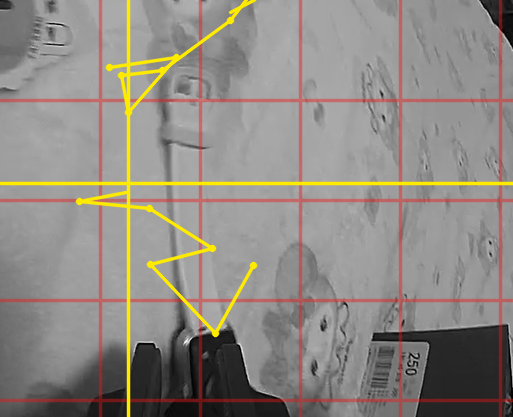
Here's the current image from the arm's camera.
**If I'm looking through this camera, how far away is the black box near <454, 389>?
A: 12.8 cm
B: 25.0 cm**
B: 25.0 cm

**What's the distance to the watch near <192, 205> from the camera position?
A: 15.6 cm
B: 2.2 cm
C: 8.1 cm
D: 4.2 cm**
A: 15.6 cm

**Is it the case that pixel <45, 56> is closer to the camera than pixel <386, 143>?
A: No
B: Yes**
B: Yes

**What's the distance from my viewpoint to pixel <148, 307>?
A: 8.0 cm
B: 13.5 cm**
B: 13.5 cm

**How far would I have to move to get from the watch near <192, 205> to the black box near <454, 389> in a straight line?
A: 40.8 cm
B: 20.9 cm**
B: 20.9 cm

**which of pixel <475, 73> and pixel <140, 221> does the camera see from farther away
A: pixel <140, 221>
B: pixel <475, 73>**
B: pixel <475, 73>

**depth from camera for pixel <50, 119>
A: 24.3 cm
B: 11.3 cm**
B: 11.3 cm

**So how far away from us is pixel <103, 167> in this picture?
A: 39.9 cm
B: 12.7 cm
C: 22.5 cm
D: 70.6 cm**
B: 12.7 cm

